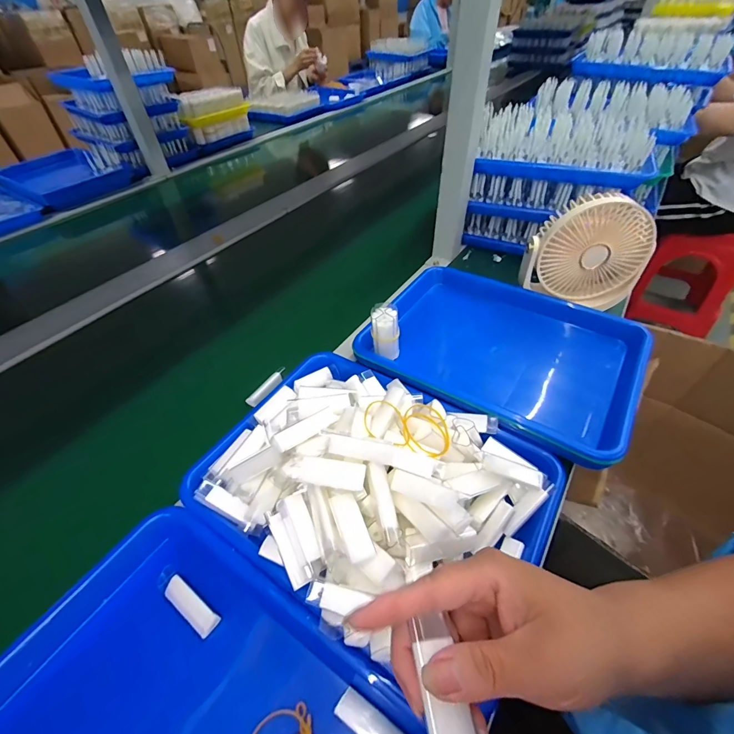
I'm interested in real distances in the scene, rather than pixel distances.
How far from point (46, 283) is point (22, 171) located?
382mm

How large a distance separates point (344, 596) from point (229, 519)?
0.140 metres

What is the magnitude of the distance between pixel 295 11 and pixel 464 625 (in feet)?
7.280

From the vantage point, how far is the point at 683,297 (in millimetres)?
1693

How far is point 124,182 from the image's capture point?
1.012 meters

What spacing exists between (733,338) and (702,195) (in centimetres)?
78.4

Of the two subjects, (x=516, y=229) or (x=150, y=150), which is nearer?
(x=516, y=229)

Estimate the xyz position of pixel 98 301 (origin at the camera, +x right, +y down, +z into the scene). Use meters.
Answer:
(-0.748, -0.183, 1.019)

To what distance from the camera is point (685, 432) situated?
0.718 meters

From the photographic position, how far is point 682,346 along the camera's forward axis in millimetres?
619

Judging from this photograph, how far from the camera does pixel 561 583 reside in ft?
0.630

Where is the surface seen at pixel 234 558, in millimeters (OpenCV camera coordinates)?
(-120, 173, 329)

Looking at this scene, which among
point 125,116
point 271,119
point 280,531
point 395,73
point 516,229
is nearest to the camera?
point 280,531

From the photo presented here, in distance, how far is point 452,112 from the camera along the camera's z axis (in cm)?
53.1

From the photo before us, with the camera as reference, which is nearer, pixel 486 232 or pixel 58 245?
pixel 486 232

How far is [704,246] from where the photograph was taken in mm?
1350

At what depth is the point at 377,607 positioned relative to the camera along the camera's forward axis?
173mm

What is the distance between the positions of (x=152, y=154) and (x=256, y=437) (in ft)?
3.459

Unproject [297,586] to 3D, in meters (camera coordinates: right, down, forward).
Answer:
(-0.056, 0.175, 0.292)

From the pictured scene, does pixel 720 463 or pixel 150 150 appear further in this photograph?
pixel 150 150

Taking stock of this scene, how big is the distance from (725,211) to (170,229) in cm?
181.2

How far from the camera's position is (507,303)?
1.902ft

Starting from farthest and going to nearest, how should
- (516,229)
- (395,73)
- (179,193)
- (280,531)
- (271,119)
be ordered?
(395,73) → (271,119) → (179,193) → (516,229) → (280,531)
